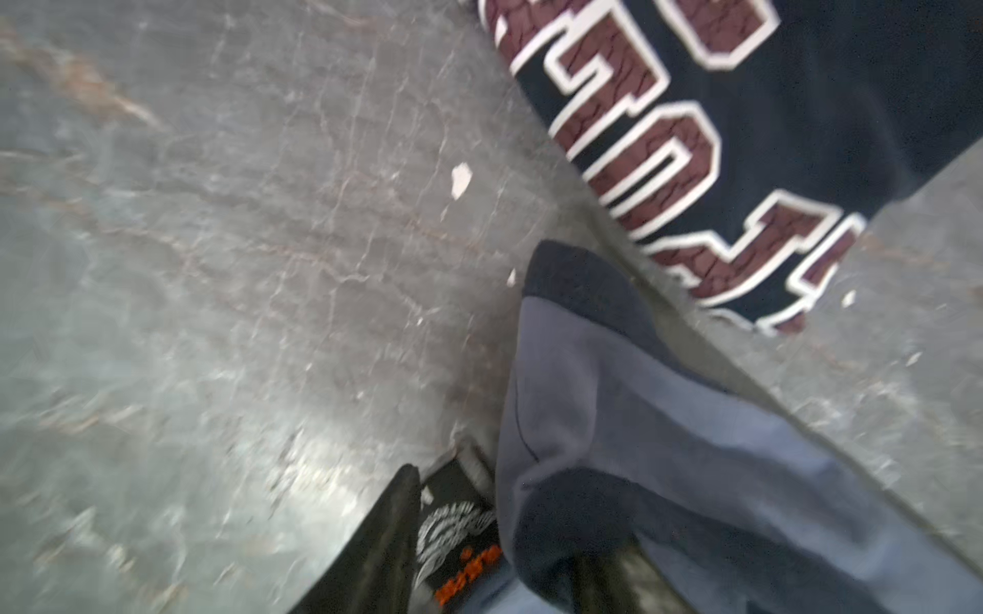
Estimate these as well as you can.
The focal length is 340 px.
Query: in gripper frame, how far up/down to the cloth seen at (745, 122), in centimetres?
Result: Up 8.6 cm
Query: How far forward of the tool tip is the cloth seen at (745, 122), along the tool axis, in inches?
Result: ~1.5 in
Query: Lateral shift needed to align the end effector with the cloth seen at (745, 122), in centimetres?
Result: Right 6.8 cm
